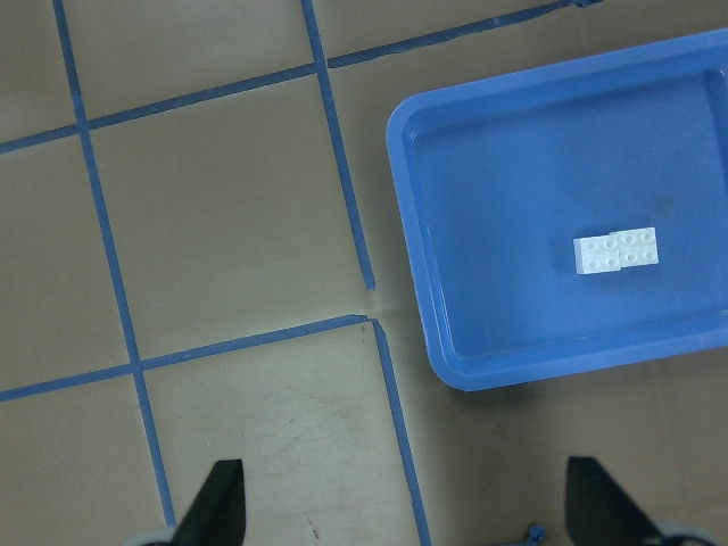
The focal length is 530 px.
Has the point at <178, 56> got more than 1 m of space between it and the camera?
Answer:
No.
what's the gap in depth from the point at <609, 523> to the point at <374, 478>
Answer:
About 0.382 m.
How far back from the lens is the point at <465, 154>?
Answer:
About 0.490 m.
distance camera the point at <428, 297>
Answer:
About 0.465 m.
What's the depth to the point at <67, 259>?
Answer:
About 0.519 m.
